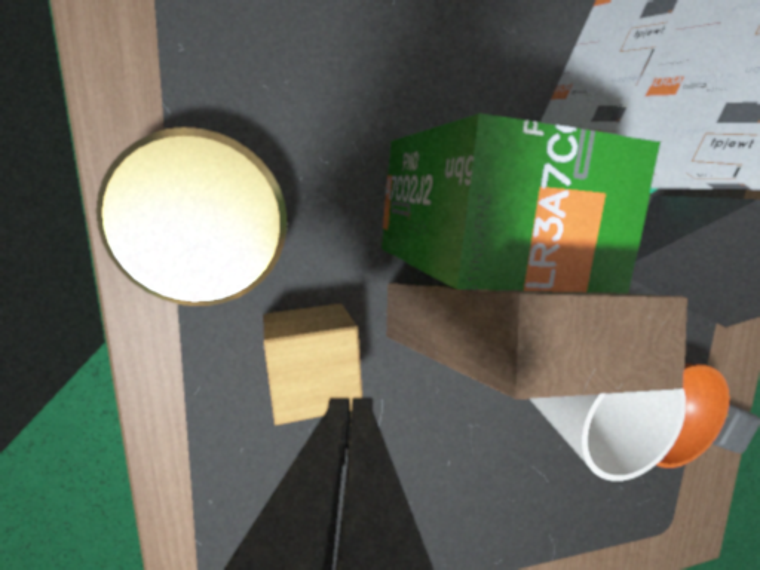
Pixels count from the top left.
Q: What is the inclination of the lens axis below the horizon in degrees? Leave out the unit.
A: 69
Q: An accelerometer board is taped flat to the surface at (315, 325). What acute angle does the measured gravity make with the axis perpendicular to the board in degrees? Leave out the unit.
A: 89
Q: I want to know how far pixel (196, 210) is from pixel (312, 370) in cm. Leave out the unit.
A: 9.7
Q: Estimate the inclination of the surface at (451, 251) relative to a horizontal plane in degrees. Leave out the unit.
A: 90
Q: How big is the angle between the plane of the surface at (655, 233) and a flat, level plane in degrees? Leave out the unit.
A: 90
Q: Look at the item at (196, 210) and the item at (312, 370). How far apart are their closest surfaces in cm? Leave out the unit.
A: 2.2
